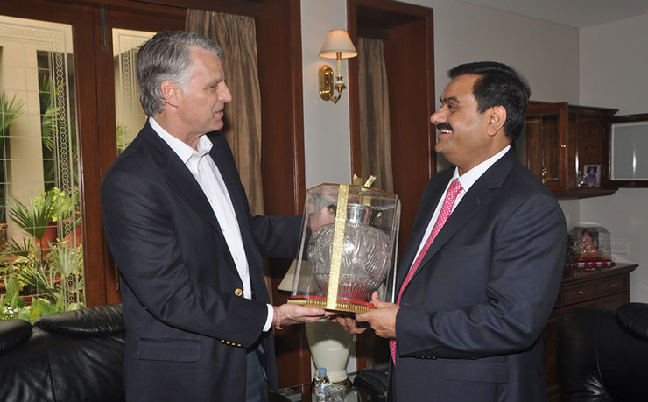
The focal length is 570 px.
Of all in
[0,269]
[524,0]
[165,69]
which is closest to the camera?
[165,69]

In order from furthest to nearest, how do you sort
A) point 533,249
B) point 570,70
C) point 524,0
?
point 570,70 > point 524,0 > point 533,249

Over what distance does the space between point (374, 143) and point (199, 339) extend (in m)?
2.78

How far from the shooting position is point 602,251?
15.9 feet

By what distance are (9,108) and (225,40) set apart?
48.6 inches

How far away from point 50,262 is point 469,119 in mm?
2373

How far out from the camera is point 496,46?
4410 millimetres

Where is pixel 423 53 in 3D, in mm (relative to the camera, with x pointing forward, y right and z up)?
(4020, 700, 1036)

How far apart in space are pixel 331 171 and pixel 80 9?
1659mm

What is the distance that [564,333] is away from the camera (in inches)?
85.1

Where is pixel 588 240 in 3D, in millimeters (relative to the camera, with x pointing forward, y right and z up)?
(4770, 2207, -329)

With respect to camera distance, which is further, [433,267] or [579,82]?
[579,82]

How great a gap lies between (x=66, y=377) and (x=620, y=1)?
14.5 ft

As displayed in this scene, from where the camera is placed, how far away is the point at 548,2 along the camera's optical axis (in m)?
4.26

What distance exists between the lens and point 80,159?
304cm

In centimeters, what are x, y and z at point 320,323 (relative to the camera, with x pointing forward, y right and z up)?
(312, -2, -67)

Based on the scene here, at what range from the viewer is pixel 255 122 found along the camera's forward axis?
353 cm

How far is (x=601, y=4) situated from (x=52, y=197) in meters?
4.09

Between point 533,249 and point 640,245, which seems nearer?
point 533,249

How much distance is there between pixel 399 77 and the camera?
13.9ft

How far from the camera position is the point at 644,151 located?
466cm

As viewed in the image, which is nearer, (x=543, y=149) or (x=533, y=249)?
(x=533, y=249)

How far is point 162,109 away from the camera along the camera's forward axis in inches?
71.0
